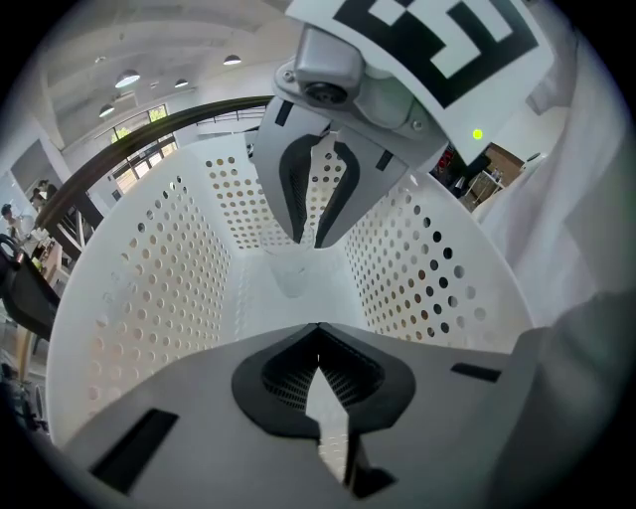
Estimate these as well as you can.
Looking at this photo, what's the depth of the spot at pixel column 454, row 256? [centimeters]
9.6cm or so.
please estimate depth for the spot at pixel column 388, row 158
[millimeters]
Around 93mm.
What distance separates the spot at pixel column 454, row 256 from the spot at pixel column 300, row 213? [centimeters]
roughly 13.3cm
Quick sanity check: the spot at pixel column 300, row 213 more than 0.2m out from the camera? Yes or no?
no
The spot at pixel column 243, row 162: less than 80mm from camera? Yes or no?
no
